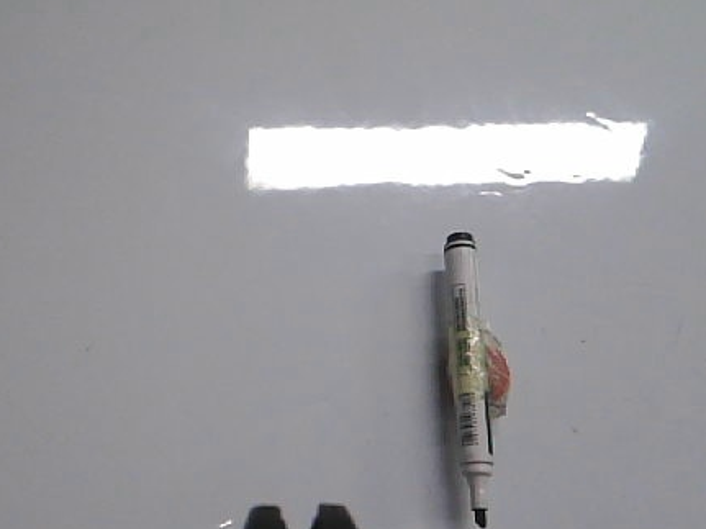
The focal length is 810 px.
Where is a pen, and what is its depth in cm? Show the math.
Location: (467, 354)
Edges: (460, 232), (478, 525)
Span in pixels = √((478 - 460)² + (525 - 232)²) = 294 px
Real span ≈ 13.7 cm
Depth = focal length · real span / span in pixels = 810 · 13.7 / 294 = 37.7 cm
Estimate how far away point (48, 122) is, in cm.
41.0
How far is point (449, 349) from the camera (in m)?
0.372
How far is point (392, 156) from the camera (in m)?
0.426
